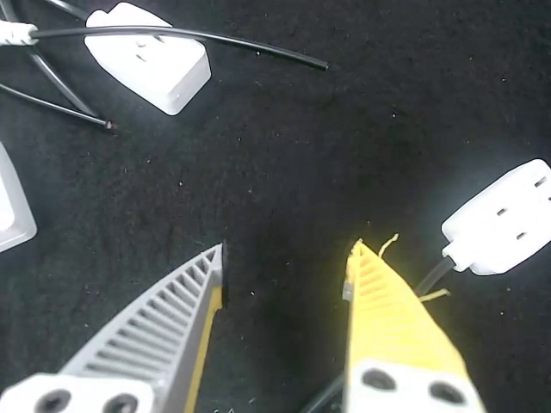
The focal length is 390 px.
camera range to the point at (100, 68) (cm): 18.3
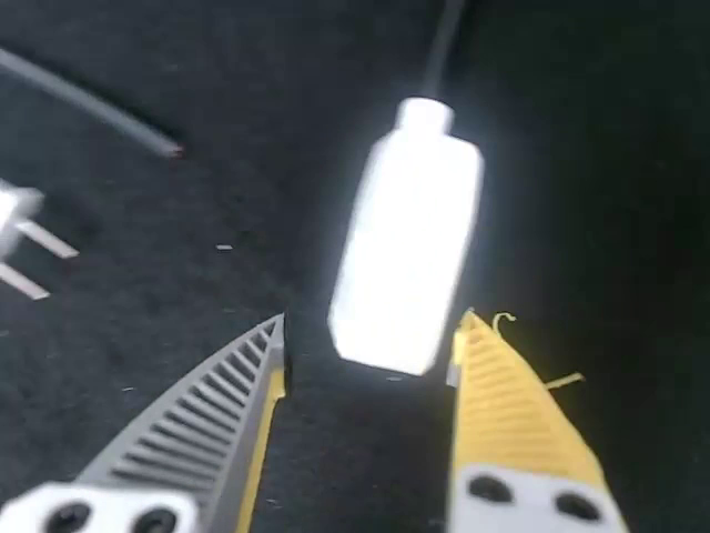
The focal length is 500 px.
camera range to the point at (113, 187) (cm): 12.4
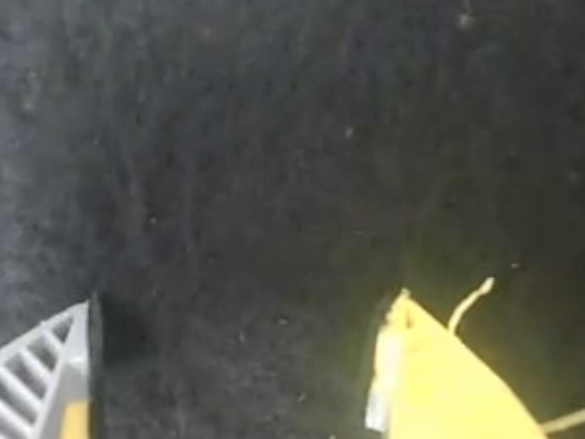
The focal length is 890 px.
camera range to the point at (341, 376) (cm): 12.3
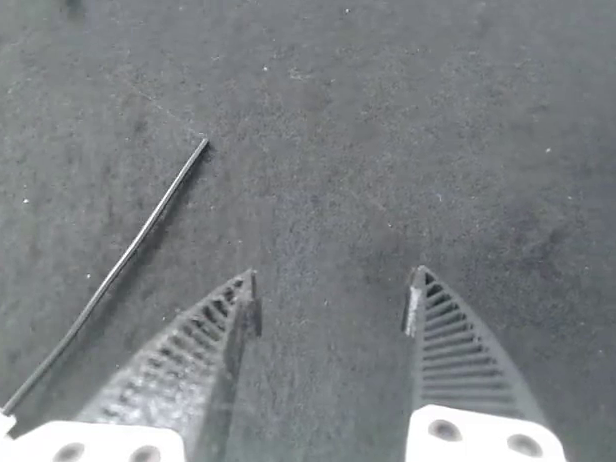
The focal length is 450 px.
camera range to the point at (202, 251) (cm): 18.5
